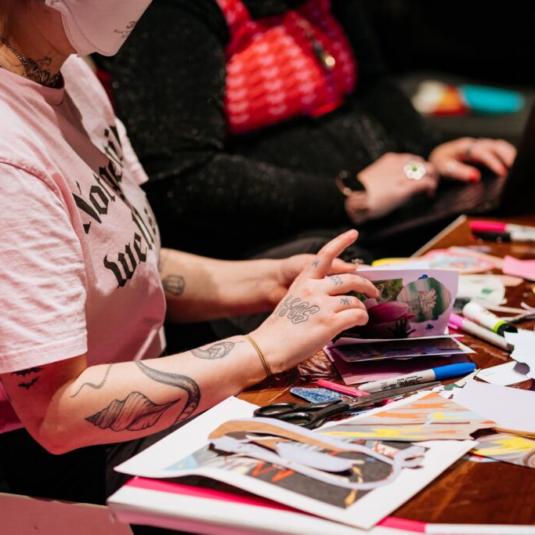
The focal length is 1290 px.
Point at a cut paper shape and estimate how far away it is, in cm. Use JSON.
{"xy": [412, 421], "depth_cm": 116.2}
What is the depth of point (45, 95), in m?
1.31
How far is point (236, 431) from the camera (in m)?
1.14
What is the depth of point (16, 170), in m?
1.18
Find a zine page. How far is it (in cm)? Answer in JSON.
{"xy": [406, 304], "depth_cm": 129.5}
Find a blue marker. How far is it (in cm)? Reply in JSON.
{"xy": [420, 377], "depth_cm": 124.4}
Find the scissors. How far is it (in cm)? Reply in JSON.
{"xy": [331, 406], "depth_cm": 118.0}
